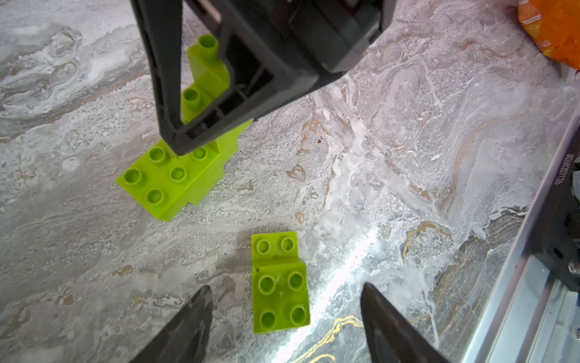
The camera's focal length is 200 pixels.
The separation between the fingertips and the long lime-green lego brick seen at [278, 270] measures 2.2 centimeters.
